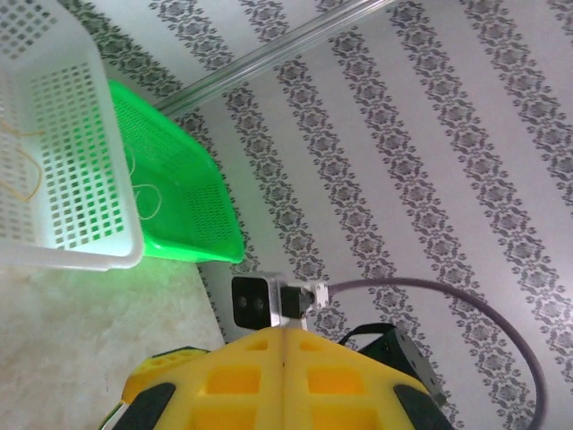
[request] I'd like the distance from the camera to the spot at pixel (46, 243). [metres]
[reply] 0.392 metres or so.
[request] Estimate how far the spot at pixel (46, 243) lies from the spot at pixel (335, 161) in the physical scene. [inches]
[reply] I'd say 21.7 inches.
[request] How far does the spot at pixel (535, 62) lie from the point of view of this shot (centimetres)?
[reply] 67.7 centimetres.
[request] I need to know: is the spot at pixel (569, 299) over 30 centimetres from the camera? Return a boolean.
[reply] true
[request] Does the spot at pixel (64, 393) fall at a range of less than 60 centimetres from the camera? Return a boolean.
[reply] true
